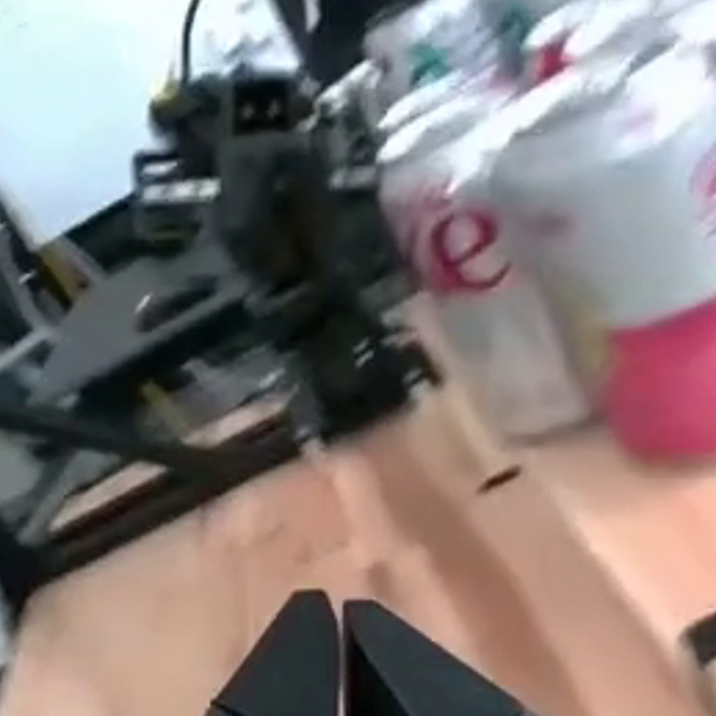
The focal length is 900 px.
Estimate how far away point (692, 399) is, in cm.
27.5
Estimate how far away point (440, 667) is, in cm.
8.3
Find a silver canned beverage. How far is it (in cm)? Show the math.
Location: (429, 37)
Endpoints: (377, 68), (484, 22)
Size in the image = √((484 - 377)² + (68 - 22)²) = 116 px
Physical size ≈ 5.0 cm
Distance from the camera = focal length × physical size / size in the image = 900 × 5.0 / 116 = 38.8 cm
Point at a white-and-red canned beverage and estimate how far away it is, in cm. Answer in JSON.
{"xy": [626, 175], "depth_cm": 24.5}
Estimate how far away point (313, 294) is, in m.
0.737
